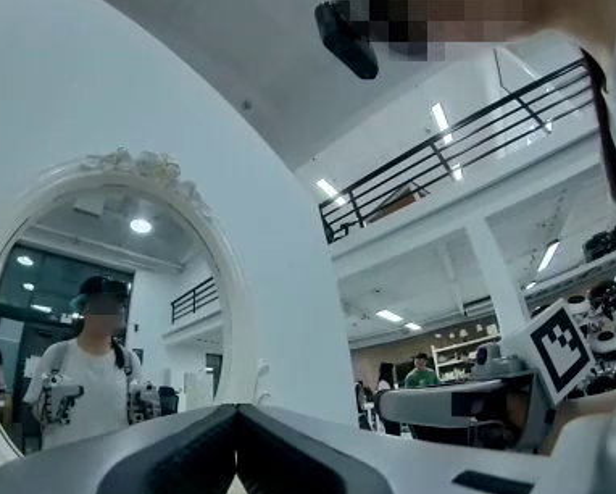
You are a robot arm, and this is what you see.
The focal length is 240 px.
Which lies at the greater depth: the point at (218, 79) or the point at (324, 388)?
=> The point at (218, 79).
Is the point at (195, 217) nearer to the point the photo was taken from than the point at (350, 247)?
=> Yes.
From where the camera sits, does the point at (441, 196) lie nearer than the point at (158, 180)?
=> No.
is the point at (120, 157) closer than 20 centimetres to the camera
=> No.
